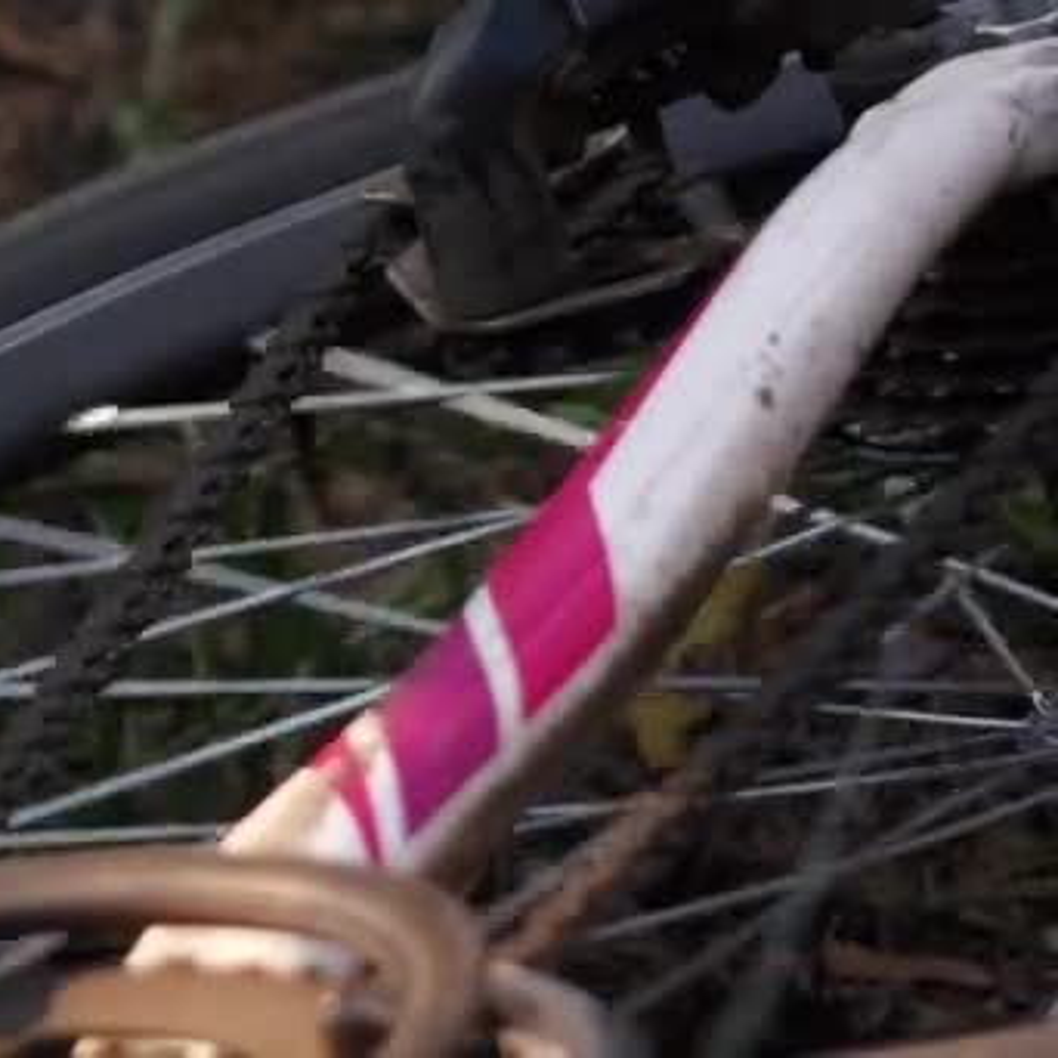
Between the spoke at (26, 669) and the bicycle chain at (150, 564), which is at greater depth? That's the spoke.
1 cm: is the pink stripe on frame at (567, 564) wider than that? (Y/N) Y.
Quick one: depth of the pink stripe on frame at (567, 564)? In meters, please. Estimated at 1.327 m.
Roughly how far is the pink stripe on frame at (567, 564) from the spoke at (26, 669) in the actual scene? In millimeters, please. Close to 339 mm.
